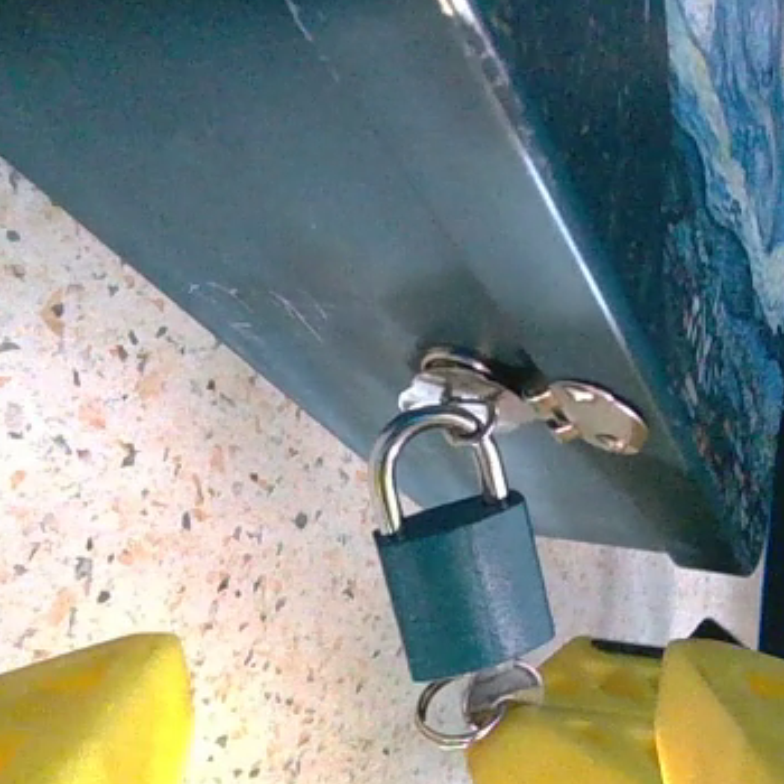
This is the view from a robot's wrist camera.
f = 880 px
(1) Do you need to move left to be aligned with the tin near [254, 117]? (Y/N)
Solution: Y.
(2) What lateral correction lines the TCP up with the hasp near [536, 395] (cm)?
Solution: 1.6 cm to the right.
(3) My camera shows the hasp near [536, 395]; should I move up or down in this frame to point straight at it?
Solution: Up.
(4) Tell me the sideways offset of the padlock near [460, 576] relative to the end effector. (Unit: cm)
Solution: 0.6 cm to the right.
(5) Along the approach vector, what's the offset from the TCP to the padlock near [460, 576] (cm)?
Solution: Roughly 3.2 cm.
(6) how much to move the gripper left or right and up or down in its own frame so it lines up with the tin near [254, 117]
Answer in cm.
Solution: 1.8 cm to the left, 5.5 cm up.
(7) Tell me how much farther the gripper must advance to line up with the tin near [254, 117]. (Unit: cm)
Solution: Roughly 2.3 cm.
